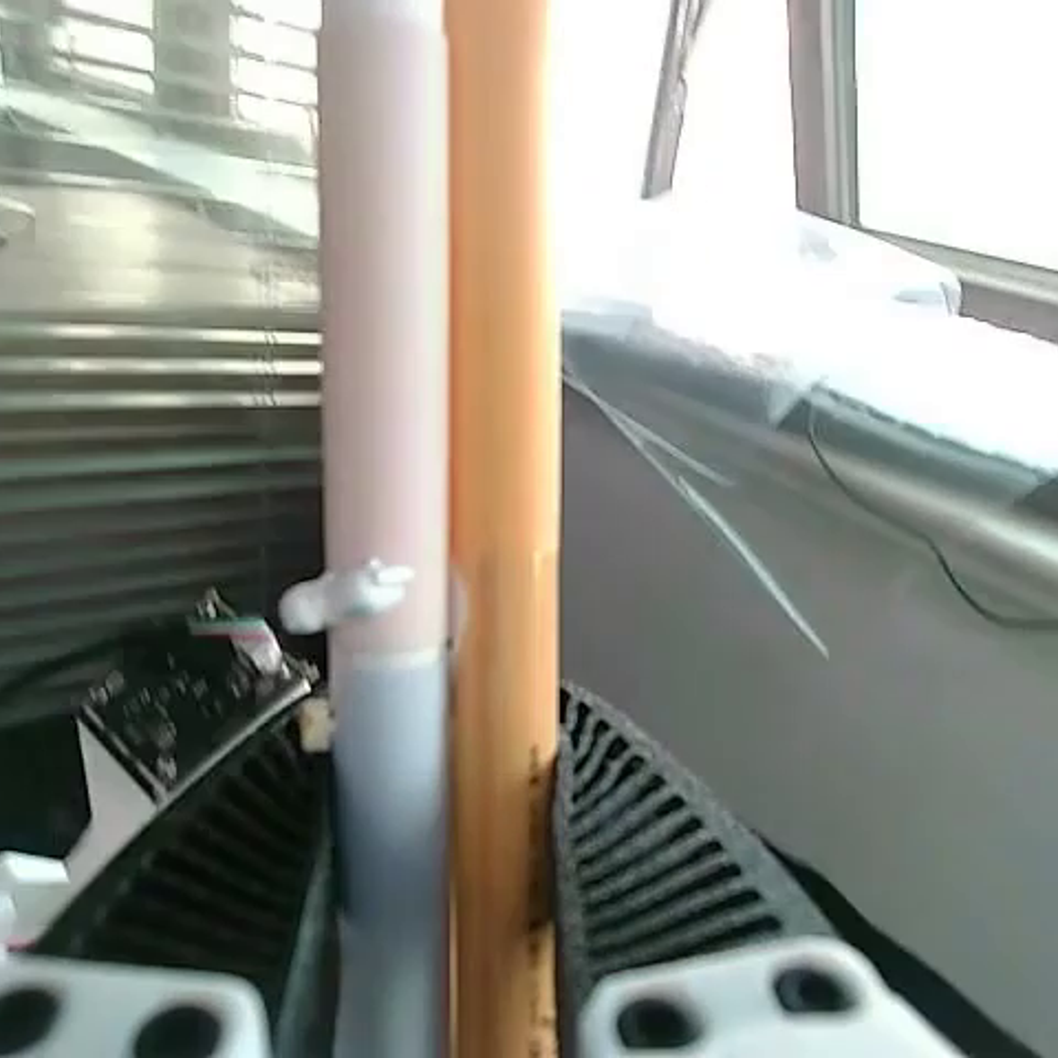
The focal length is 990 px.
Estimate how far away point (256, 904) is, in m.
0.089
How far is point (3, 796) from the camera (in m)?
0.621
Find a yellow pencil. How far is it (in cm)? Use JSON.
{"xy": [499, 441], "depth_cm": 10.0}
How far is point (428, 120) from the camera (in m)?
0.092
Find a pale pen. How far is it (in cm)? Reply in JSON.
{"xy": [380, 333], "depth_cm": 9.4}
